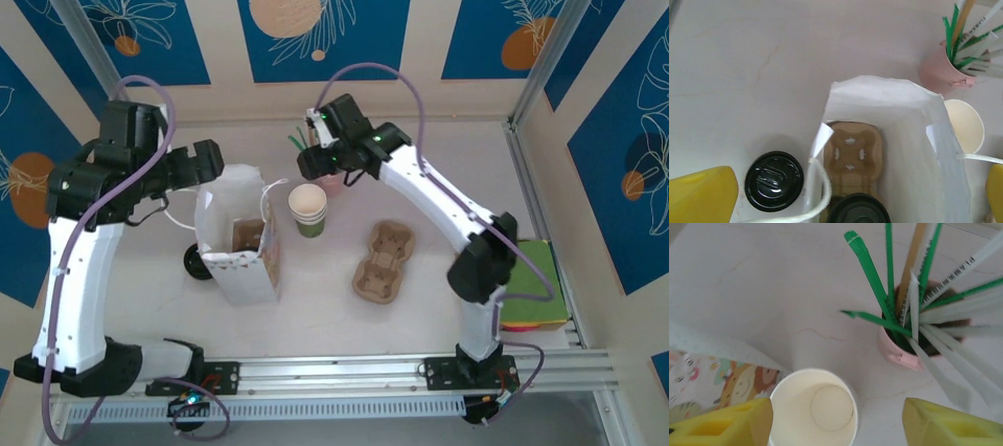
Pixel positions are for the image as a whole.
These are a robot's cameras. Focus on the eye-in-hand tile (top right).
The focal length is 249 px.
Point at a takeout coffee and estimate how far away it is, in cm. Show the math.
Location: (858, 221)
Endpoints: (828, 215), (888, 215)
Apparent size = 888 − 828 = 60 px
Real size ≈ 8.0 cm
Depth = focal length × real size ÷ apparent size = 249 × 8.0 ÷ 60 = 33.2 cm
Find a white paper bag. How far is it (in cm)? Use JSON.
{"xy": [907, 125], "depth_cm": 33.7}
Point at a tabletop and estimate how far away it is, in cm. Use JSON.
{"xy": [768, 42], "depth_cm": 50.8}
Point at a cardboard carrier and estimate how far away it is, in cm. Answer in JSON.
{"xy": [851, 153], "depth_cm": 46.6}
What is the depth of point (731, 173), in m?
0.093
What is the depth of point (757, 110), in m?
0.461
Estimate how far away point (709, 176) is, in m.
0.081
